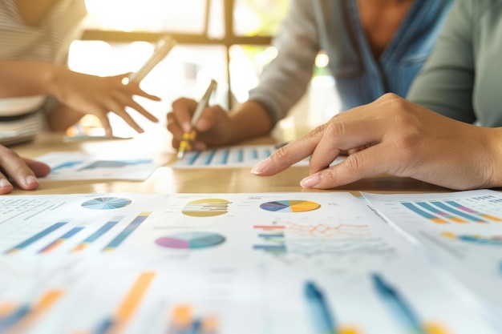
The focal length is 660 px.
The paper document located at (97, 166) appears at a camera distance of 110cm.
